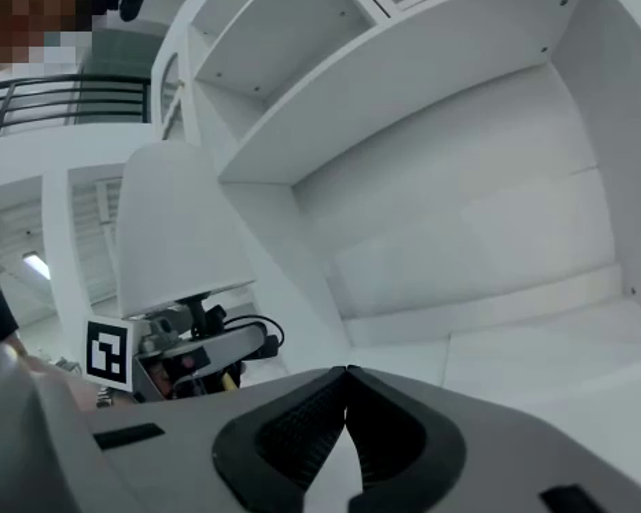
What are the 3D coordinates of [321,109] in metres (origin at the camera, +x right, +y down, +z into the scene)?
(-0.003, -0.232, 0.289)

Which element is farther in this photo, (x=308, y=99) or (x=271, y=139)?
(x=271, y=139)

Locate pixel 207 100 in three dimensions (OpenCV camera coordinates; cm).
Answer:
(-28.8, -38.1, 42.1)

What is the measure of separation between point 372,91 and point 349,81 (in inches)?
2.07

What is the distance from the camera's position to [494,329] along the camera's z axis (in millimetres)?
325

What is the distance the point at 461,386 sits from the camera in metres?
0.25

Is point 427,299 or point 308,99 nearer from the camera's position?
point 308,99

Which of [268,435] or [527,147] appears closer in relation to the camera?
[268,435]

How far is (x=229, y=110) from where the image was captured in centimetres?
46.8

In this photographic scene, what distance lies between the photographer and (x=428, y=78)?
24.9 centimetres

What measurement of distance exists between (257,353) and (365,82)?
386mm

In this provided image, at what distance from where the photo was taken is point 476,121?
293mm

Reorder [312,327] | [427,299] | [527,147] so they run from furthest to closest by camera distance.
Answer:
[312,327] → [427,299] → [527,147]

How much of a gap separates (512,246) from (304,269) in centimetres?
47.4

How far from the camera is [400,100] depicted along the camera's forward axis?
1.000 feet

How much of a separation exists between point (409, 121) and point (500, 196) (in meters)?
0.25

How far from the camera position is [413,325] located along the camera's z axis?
1.498ft

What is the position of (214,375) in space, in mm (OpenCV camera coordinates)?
(-123, 133, 209)

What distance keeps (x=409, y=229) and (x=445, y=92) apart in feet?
0.97

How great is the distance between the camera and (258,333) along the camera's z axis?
0.21 metres

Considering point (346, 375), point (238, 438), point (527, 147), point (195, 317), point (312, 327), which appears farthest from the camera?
point (312, 327)

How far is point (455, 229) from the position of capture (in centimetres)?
37.2

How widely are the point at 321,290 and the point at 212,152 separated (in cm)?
42.1
